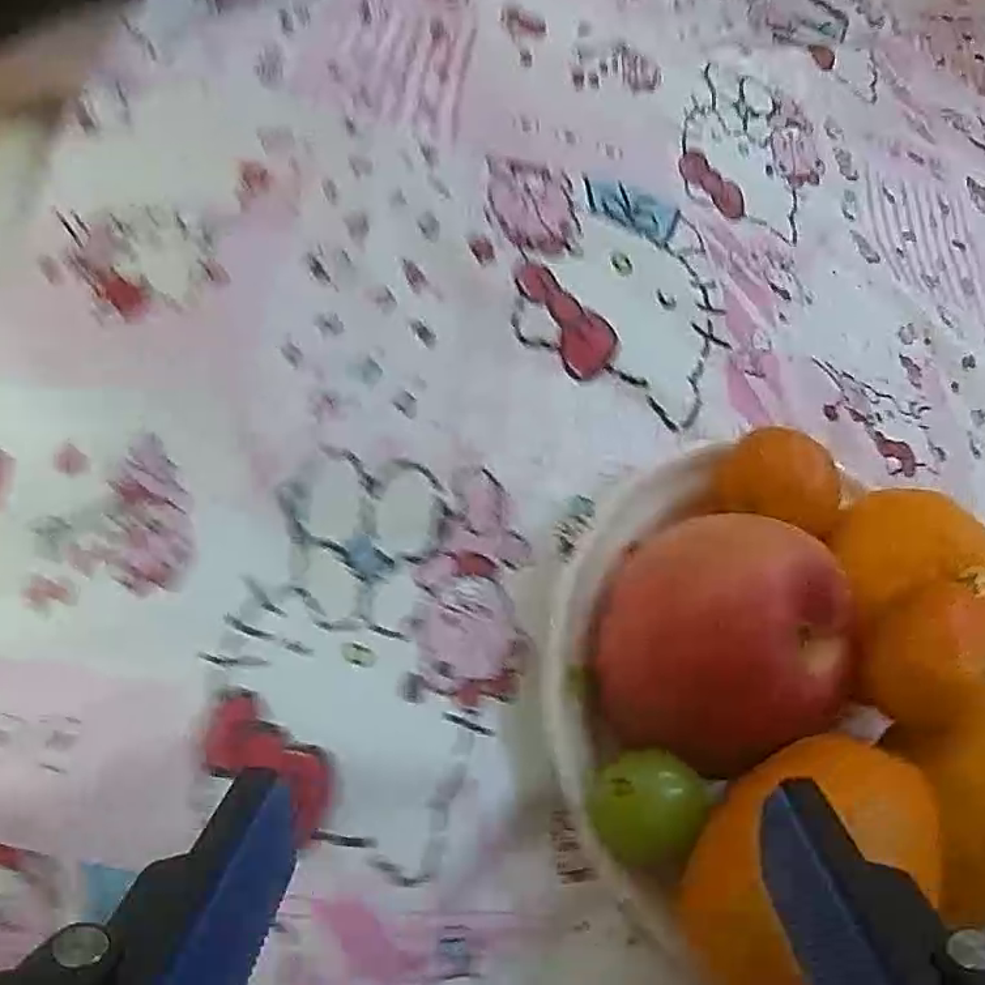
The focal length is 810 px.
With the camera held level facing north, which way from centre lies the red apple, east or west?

east

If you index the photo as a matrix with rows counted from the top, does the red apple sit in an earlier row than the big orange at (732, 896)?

yes

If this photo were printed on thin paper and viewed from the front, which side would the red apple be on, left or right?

right

